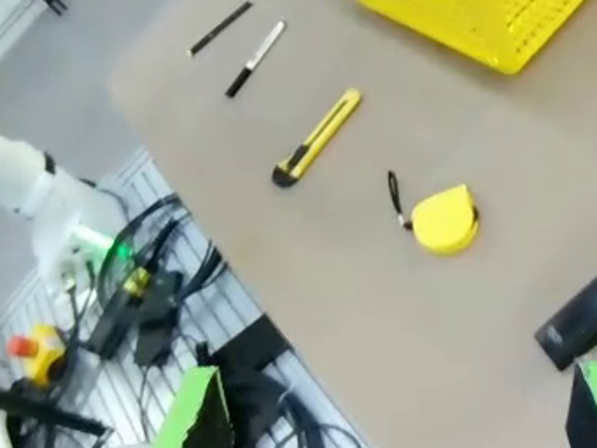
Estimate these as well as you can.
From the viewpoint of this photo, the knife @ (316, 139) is 733 mm away.
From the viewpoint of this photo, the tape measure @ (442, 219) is 575 mm away.
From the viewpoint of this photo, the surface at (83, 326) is 1022 mm away.
